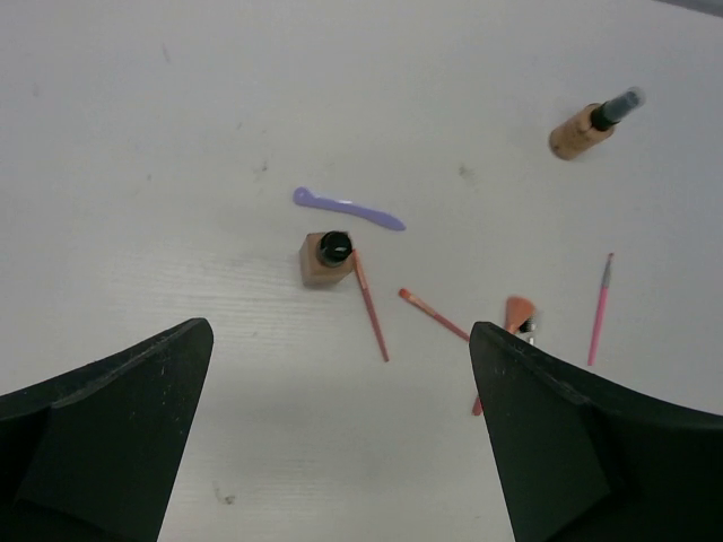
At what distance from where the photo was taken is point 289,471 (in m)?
0.354

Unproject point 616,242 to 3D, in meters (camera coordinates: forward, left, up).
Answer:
(0.457, -0.272, 0.038)

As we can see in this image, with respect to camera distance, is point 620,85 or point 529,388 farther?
point 620,85

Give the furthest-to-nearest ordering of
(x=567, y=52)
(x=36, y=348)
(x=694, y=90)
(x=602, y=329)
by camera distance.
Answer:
1. (x=694, y=90)
2. (x=567, y=52)
3. (x=602, y=329)
4. (x=36, y=348)

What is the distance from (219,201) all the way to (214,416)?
0.578 feet

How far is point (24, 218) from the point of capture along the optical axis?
1.111ft

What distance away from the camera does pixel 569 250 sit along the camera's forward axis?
44.3 centimetres

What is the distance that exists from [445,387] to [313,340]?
0.126 metres

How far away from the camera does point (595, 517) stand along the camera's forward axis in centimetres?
7.4

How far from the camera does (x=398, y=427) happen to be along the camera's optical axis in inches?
14.89

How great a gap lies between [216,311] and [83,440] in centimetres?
28.6

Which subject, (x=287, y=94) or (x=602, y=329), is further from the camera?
(x=602, y=329)

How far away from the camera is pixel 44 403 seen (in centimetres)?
7.6

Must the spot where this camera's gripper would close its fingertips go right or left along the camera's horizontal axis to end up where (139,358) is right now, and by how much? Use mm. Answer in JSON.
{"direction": "left", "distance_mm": 46}

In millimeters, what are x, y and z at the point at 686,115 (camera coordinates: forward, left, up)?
(505, -382, 189)

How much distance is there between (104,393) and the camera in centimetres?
8.7

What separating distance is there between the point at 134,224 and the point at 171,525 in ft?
0.773

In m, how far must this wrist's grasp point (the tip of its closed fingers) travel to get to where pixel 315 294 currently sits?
0.232

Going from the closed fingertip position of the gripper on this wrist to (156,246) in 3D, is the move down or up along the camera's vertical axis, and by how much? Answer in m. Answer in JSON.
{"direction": "up", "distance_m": 0.043}

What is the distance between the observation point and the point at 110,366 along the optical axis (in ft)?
0.325

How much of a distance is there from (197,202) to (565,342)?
36.4cm

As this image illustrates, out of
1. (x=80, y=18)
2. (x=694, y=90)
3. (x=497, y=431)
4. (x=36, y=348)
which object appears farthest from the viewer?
(x=694, y=90)

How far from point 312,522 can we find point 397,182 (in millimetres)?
301

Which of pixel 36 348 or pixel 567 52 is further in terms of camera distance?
pixel 567 52

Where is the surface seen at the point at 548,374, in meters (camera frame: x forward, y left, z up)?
(0.095, -0.041, -0.021)

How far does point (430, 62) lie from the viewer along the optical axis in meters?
0.441

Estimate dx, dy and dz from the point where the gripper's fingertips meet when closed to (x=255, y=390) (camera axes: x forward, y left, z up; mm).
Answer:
(208, 76, -73)
